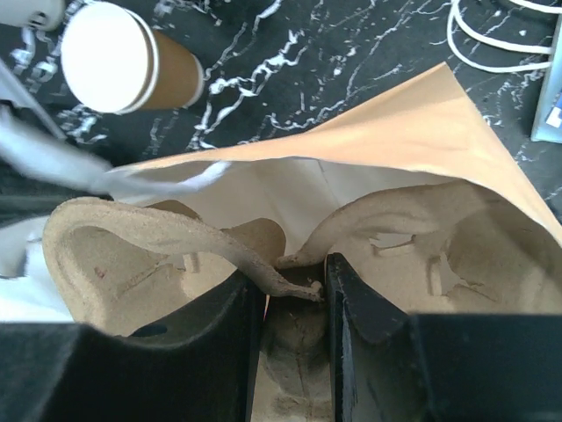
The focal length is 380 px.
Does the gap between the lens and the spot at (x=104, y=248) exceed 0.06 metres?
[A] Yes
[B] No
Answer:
[A]
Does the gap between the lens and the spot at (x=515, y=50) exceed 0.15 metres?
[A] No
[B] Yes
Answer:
[B]
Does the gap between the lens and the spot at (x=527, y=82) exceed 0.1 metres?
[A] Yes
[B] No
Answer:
[A]
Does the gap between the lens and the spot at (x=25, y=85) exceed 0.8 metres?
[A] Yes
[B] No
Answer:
[B]
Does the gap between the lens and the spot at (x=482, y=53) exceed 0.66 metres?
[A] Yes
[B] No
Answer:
[B]
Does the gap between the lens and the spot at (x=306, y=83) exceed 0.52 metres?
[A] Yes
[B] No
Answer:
[B]
